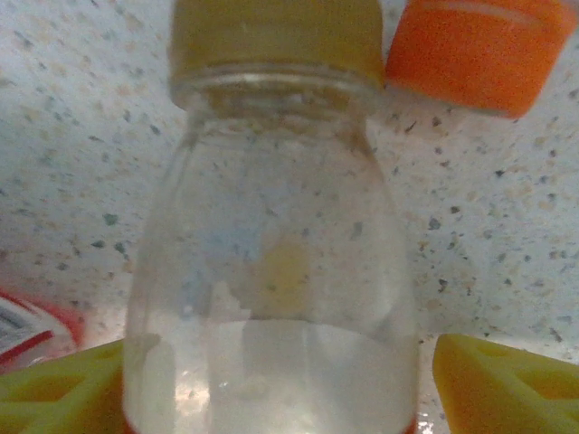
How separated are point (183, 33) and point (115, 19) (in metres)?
0.041

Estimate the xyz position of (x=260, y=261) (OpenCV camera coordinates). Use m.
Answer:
(-0.006, 0.008, 0.067)

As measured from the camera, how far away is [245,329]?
0.064 metres

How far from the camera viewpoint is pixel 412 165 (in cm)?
9.4

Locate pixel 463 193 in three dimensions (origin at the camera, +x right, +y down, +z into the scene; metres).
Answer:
(0.046, -0.007, 0.094)

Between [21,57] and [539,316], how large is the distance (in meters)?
0.162

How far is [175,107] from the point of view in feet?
0.313

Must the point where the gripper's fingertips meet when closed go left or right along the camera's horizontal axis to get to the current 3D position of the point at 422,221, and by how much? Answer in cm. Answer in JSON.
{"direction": "right", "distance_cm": 3.5}

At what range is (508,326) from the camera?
0.325 ft

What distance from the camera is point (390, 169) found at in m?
0.095

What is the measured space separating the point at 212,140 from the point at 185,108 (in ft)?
0.044

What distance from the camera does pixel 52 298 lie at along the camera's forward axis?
0.110m

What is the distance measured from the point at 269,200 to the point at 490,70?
0.048 m

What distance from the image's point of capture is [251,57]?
62 millimetres

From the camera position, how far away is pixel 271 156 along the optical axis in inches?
2.84

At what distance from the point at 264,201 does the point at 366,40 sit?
0.036 meters

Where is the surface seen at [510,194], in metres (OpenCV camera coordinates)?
(0.058, -0.007, 0.093)

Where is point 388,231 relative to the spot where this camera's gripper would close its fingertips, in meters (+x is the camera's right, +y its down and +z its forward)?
(0.025, -0.032, 0.001)

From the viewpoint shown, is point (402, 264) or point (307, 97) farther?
point (402, 264)

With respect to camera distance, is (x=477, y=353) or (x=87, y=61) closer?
(x=477, y=353)

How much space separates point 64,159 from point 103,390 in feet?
0.224

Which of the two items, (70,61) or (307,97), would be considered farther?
(70,61)

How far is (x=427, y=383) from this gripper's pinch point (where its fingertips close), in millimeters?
43

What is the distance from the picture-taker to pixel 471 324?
100mm
